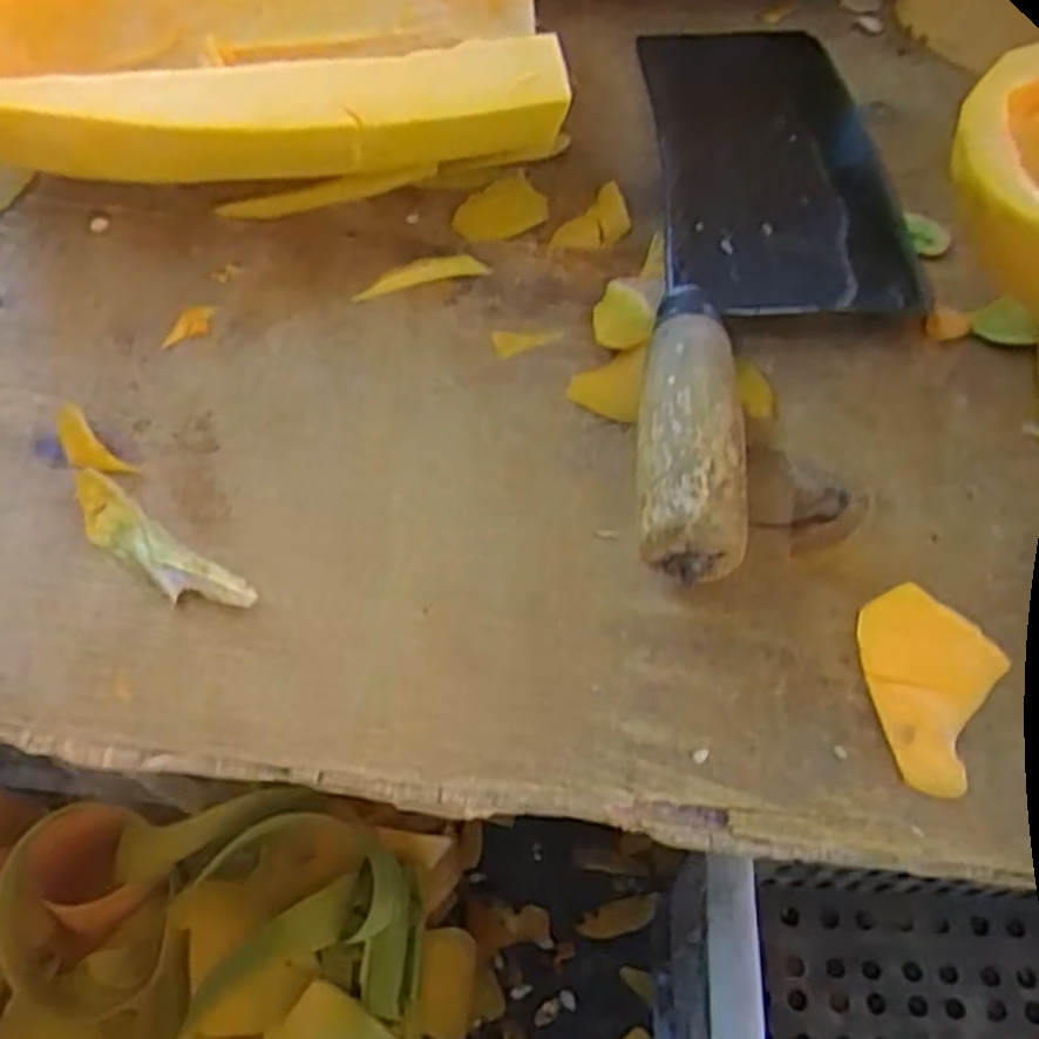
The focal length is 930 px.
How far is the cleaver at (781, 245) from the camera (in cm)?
30.2
